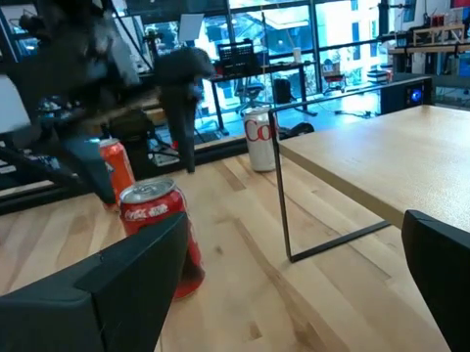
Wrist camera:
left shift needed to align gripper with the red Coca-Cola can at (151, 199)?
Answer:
yes
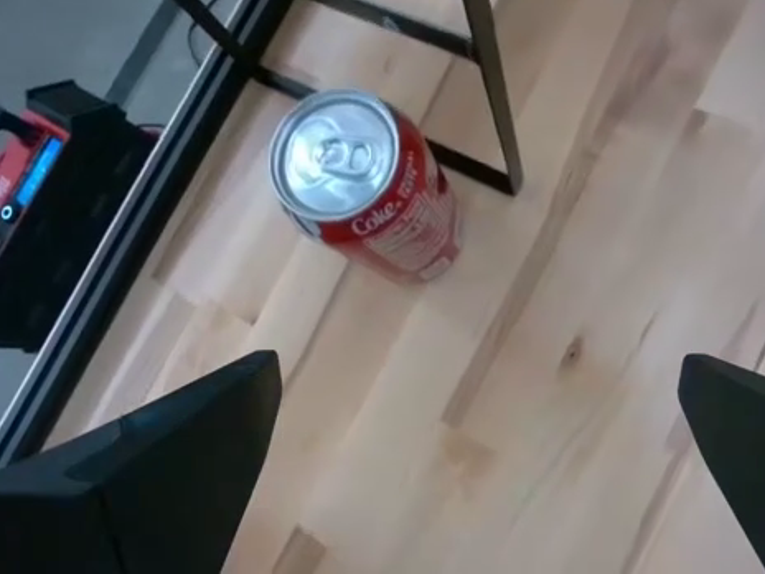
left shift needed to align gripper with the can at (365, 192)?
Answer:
yes
